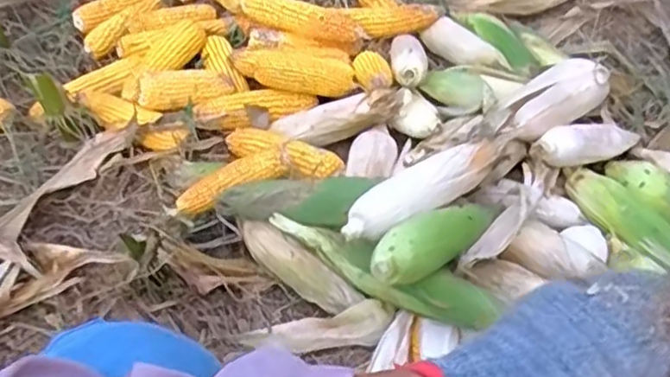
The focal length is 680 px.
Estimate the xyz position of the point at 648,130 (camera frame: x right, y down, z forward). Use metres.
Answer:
(0.528, -0.097, 1.148)

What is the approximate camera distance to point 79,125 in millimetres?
1099

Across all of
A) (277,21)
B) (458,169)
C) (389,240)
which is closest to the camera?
(389,240)

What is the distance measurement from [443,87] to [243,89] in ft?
1.16

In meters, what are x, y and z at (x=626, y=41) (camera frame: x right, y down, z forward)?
(0.537, -0.270, 1.257)

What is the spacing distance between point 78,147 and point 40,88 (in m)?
0.11

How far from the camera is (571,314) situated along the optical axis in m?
0.25

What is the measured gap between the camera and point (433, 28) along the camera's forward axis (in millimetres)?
1320

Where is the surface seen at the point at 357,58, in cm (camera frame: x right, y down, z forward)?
(4.1, -24.3, 127.6)

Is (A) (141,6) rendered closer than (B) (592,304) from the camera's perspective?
No

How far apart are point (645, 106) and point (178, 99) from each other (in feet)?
2.58

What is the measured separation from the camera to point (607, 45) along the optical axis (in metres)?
1.28

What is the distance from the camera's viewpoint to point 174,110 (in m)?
1.10

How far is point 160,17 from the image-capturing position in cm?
128.3

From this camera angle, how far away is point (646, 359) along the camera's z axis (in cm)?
23.6

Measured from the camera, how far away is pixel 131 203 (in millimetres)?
1063

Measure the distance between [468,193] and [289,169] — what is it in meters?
0.26

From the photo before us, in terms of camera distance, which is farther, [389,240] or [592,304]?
[389,240]

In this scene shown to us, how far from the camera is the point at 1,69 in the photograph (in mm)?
1280

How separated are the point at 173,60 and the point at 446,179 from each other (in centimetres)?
57.3

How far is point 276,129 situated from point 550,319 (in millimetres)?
892

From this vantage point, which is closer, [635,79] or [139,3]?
[635,79]

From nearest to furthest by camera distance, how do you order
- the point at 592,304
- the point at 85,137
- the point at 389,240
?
the point at 592,304
the point at 389,240
the point at 85,137
